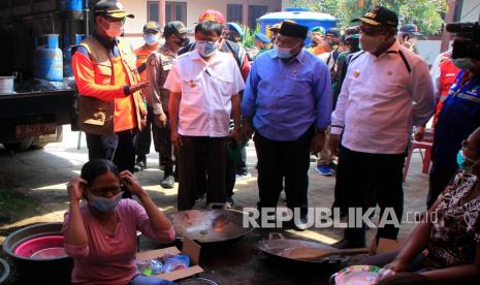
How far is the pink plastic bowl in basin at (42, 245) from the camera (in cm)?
315.4
